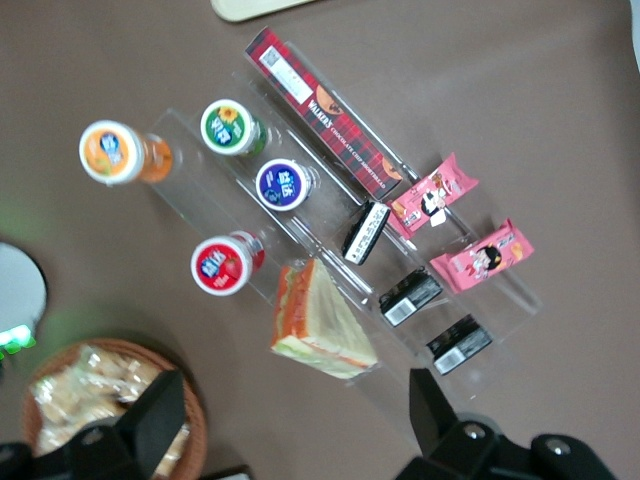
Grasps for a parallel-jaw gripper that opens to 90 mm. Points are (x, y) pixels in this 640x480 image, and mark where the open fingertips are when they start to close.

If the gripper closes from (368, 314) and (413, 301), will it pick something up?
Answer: No

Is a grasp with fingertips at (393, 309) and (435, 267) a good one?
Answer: No

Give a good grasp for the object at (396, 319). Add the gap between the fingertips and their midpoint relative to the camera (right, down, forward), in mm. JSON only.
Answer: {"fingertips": [[379, 316], [439, 277]], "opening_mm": 87, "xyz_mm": [103, 69, 469]}

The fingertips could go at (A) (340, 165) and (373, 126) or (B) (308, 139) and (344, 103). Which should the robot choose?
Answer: B

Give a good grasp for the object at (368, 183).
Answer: [[305, 137], [343, 101]]

